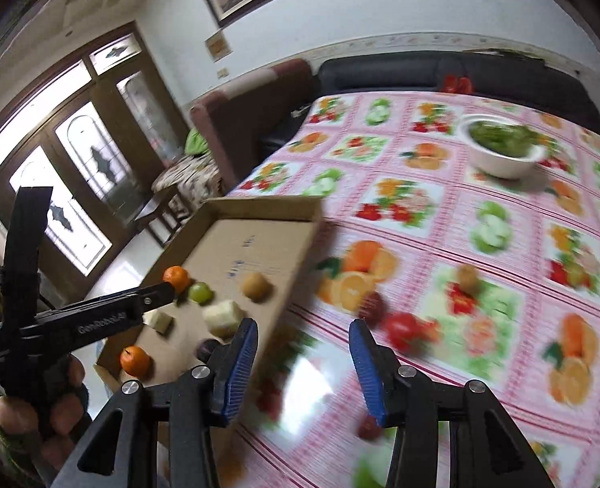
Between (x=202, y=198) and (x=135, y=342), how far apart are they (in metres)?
1.719

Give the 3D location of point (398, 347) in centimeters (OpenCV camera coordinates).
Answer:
(7.4, 7.6, 16.3)

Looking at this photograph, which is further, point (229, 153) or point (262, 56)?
point (262, 56)

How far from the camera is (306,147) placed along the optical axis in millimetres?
480

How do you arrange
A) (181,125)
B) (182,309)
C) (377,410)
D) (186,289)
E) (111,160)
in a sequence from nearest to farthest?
(377,410) → (182,309) → (186,289) → (111,160) → (181,125)

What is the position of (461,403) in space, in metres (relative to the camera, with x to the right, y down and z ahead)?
(0.055, 0.053, 0.058)

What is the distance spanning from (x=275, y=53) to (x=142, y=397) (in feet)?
7.521

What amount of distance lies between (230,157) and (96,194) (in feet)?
6.905

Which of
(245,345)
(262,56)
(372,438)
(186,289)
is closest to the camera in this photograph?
(245,345)

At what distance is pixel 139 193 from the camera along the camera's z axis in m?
2.626

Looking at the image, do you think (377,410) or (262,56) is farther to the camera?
(262,56)

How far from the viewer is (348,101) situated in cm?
49.7

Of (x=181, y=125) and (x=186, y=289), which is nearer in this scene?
(x=186, y=289)

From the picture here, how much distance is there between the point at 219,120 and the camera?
3.900 ft

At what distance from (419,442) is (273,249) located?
0.268m

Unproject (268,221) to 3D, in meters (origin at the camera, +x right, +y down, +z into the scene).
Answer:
(-0.043, -0.032, 0.344)

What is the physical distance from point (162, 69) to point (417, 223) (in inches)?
142.65

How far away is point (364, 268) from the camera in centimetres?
24.6

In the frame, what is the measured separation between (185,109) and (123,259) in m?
2.075

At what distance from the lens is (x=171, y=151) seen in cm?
284.8

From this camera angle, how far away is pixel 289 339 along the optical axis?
216mm

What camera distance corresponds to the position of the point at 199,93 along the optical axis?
8.026 ft

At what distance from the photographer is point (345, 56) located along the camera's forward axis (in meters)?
1.385
